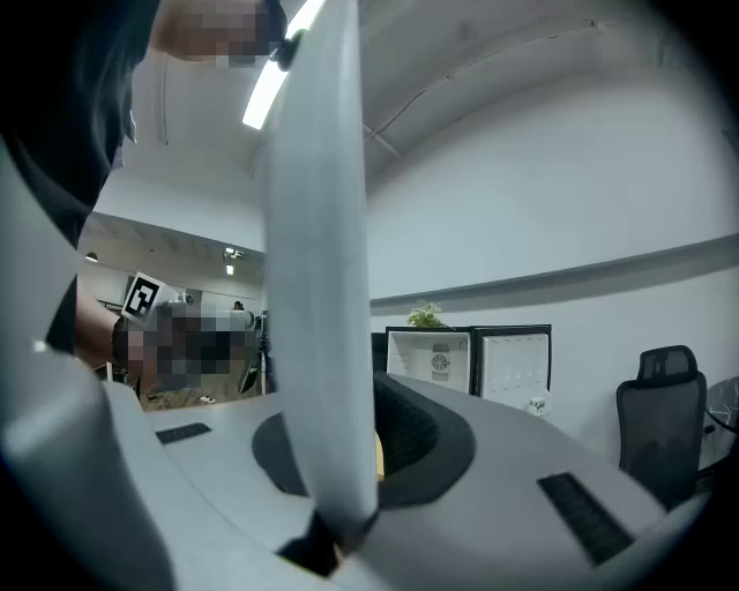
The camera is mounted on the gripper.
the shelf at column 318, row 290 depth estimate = 2.3 inches
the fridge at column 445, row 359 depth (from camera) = 30.5 inches
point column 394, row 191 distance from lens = 64.5 inches
